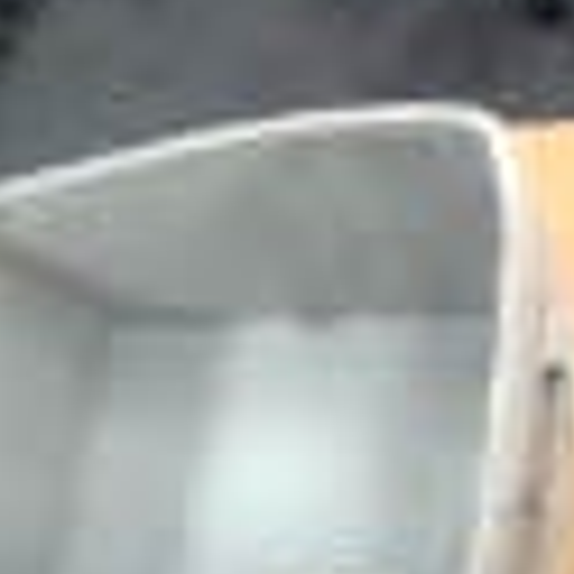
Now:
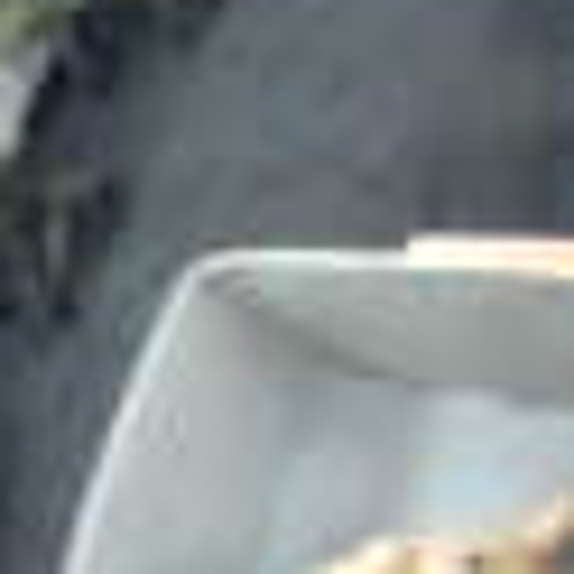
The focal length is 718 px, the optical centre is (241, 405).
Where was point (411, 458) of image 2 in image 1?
[216, 405]
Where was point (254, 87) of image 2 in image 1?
[72, 89]
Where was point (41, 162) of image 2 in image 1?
out of view
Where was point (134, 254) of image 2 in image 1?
out of view
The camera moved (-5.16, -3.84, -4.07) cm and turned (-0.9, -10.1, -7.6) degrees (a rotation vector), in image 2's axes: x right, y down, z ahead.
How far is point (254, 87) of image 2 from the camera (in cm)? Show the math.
Match in image 1: (72, 89)
Lens distortion: too large to triangulate
Estimated depth ≈ 200.1 cm
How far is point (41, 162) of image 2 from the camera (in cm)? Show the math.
Match in image 1: out of view, so can't triangulate
Estimated depth ≈ 260.7 cm
